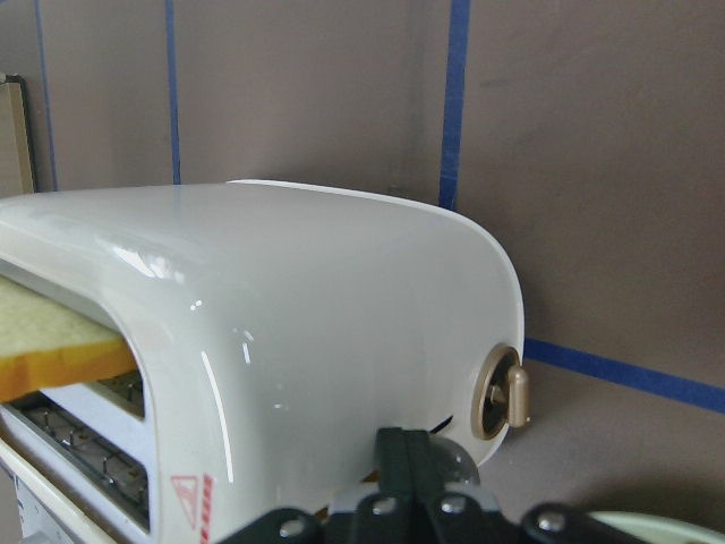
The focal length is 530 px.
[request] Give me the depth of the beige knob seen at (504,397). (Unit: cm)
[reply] Looks like 20.6cm.
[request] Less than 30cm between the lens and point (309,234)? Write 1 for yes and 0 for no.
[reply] 1
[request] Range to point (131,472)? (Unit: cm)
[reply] Depth: 17.9cm.
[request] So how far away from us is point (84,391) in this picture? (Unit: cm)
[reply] 17.5cm, roughly.
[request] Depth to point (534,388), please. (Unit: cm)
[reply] About 25.0cm from the camera.
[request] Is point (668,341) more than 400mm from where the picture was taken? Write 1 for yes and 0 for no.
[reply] 0
